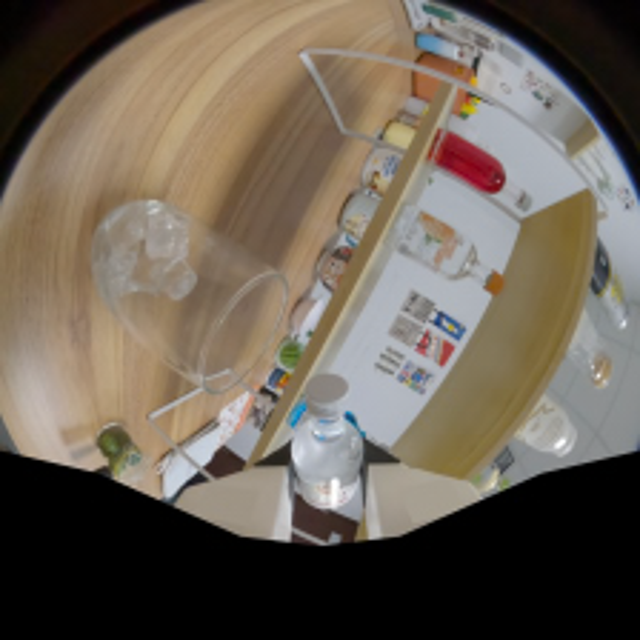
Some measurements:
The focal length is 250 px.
measured depth of point column 115, row 304: 0.091 metres.
measured distance point column 387, row 132 to point column 432, row 152: 0.453 metres.
depth to point column 387, row 132: 0.457 metres.
real distance point column 510, row 387 to point column 235, row 347: 0.218 metres.
point column 510, row 387 depth from viewpoint: 0.165 metres.
point column 432, row 152 camera range: 0.149 metres.
point column 504, row 201 camera distance: 1.216 metres.
